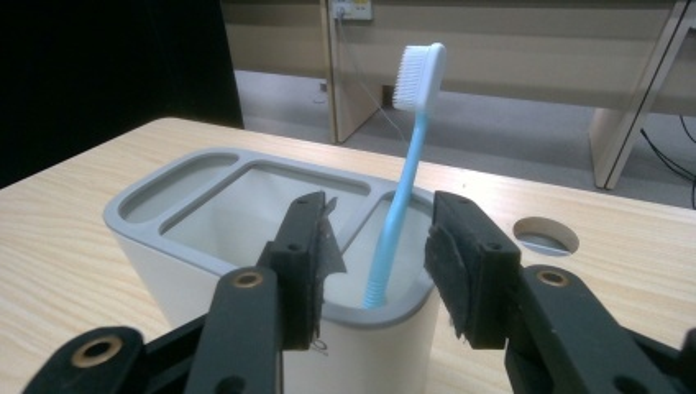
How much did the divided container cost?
The price of the container cannot be determined from the photograph.
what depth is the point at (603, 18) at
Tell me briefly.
Depth: 115.6 centimetres.
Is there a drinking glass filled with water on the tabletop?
No, there is no drinking glass on the tabletop.
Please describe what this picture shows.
A toothbrush stands in a divided white and grey holder on a light wooden table, with the dark jaws of a gripper positioned in the foreground.
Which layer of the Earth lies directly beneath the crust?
The mantle lies directly beneath the Earth's crust.
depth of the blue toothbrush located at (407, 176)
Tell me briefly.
14.9 centimetres or so.
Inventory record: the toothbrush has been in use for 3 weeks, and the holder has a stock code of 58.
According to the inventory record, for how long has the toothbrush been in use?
3 weeks.
